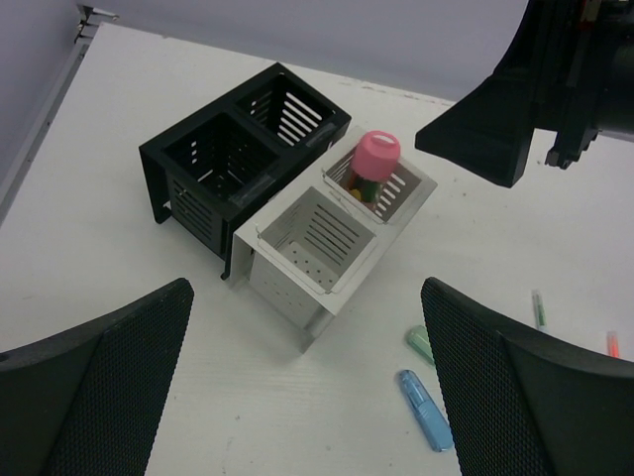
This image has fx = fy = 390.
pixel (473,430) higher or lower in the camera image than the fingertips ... Lower.
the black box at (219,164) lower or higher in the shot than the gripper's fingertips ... Higher.
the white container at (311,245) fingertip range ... 27 centimeters.
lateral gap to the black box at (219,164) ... 11 centimeters left.
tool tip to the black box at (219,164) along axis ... 27 centimeters.
